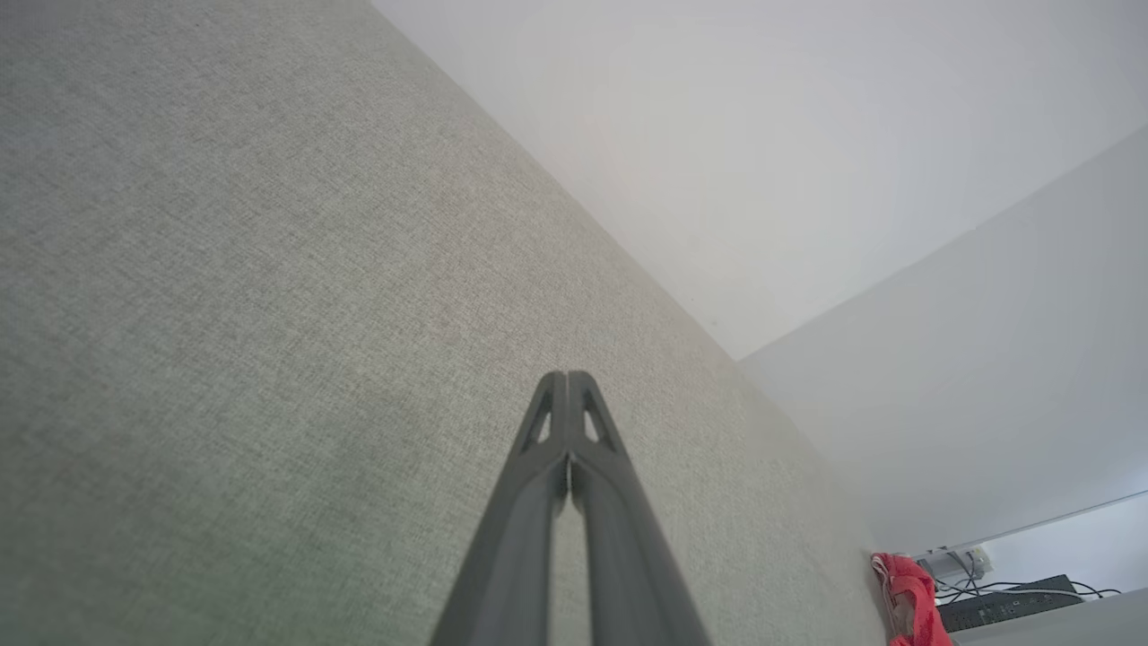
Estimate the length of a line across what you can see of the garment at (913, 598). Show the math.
Actual size ≈ 4.7 cm
Opposite edges: (886, 605), (934, 594)
Apparent size = √((934 - 886)² + (605 - 594)²) = 49 px
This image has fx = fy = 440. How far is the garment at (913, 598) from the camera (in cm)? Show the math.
Depth = focal length · actual size / apparent size = 440 · 4.7 / 49 = 42.2 cm
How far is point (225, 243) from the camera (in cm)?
16.0
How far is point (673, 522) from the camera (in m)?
0.25
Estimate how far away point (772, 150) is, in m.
0.54
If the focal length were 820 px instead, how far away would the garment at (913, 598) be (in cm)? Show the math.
Depth = focal length · actual size / apparent size = 820 · 4.7 / 49 = 78.7 cm
